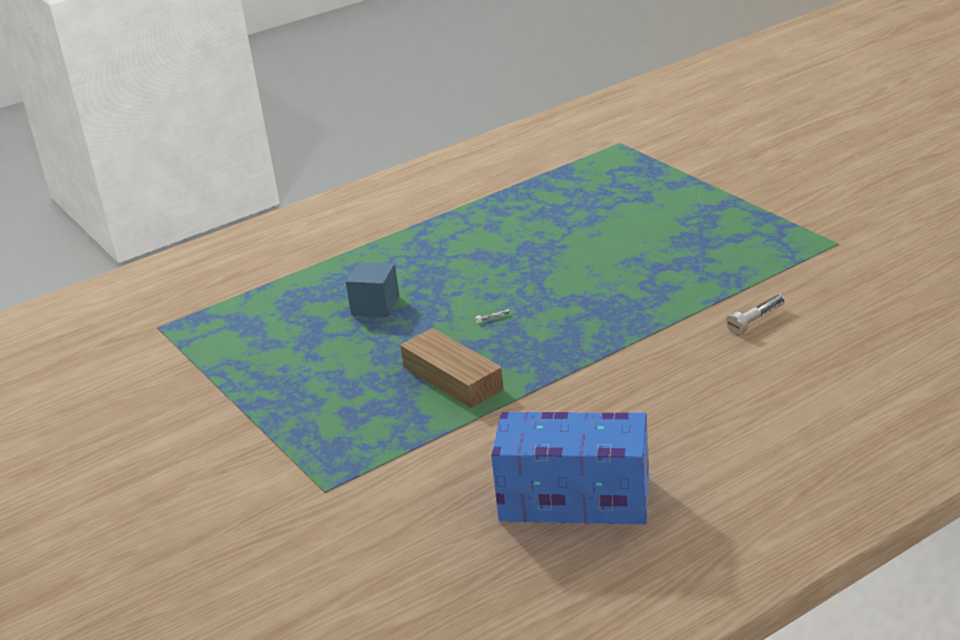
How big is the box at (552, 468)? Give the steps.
Physical size ≈ 12.8 cm
Opposite edges: (493, 468), (648, 468)
Size in pixels = 648 − 493 = 155 px
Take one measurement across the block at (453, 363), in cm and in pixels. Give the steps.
Physical size ≈ 5.0 cm
Opposite edges: (439, 388), (464, 346)
Size in pixels = √((464 − 439)² + (388 − 346)²) = 49 px
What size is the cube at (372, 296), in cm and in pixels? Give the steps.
Physical size ≈ 5.6 cm
Opposite edges: (371, 315), (374, 263)
Size in pixels = √((374 − 371)² + (315 − 263)²) = 52 px
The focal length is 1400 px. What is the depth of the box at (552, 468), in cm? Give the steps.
Depth = focal length × physical size ÷ size in pixels = 1400 × 12.8 ÷ 155 = 115.6 cm
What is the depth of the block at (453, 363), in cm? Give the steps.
Depth = focal length × physical size ÷ size in pixels = 1400 × 5.0 ÷ 49 = 142.9 cm
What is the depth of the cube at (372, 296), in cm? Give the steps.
Depth = focal length × physical size ÷ size in pixels = 1400 × 5.6 ÷ 52 = 150.8 cm
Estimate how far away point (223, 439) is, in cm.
133.9
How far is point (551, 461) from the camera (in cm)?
115.3
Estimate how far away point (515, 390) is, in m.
1.359
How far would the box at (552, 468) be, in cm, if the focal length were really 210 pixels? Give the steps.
Depth = focal length × physical size ÷ size in pixels = 210 × 12.8 ÷ 155 = 17.3 cm
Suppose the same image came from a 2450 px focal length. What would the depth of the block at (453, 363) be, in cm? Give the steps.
Depth = focal length × physical size ÷ size in pixels = 2450 × 5.0 ÷ 49 = 250.0 cm
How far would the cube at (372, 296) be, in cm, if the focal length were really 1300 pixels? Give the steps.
Depth = focal length × physical size ÷ size in pixels = 1300 × 5.6 ÷ 52 = 140.0 cm
